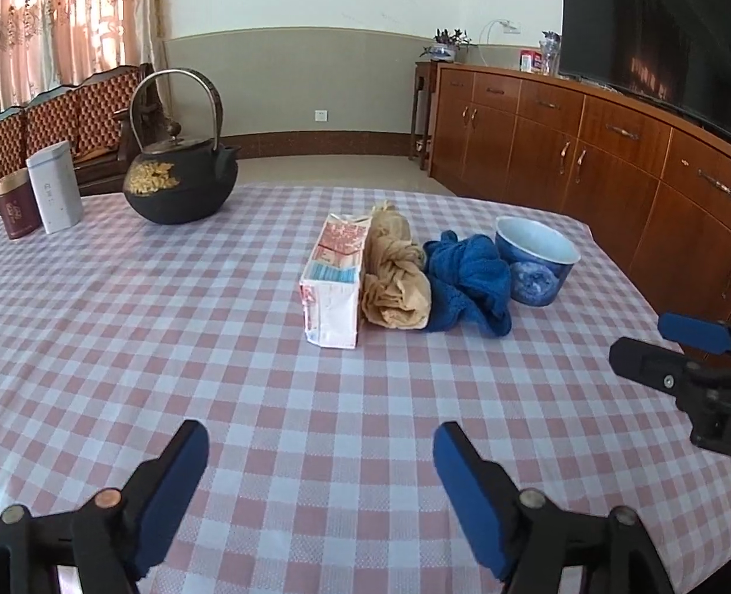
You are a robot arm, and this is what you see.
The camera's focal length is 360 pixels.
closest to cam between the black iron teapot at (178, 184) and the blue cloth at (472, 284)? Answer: The blue cloth.
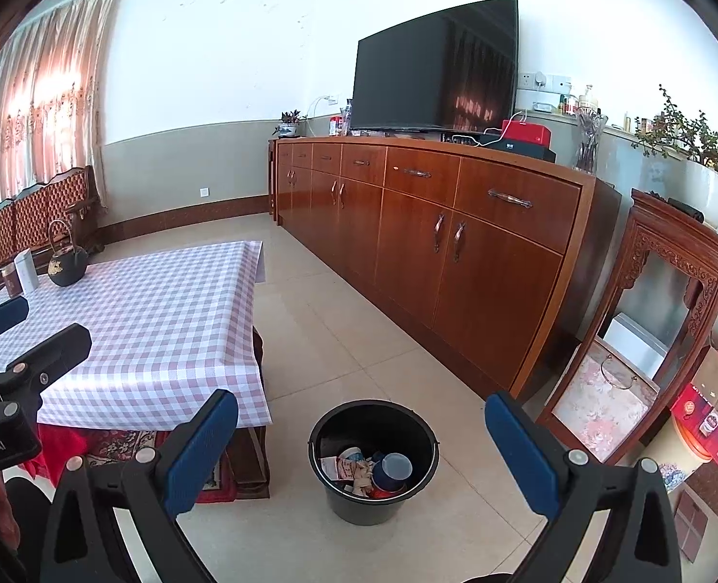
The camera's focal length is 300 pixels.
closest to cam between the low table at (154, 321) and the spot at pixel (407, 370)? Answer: The low table at (154, 321).
